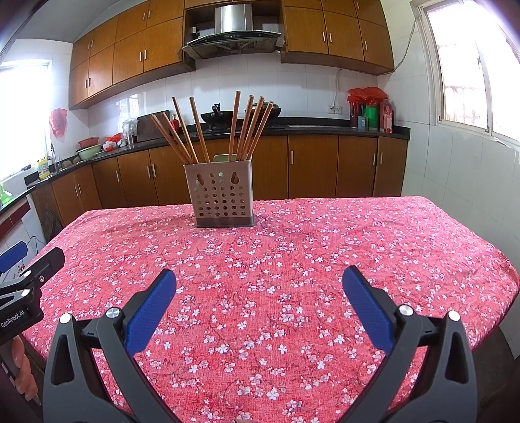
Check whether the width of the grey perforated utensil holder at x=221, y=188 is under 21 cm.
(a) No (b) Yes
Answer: b
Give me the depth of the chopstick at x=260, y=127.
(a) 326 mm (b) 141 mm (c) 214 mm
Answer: a
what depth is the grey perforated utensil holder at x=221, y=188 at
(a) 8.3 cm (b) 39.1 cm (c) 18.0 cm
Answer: b
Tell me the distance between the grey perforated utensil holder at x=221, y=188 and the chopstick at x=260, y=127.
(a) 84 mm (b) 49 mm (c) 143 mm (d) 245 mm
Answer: c
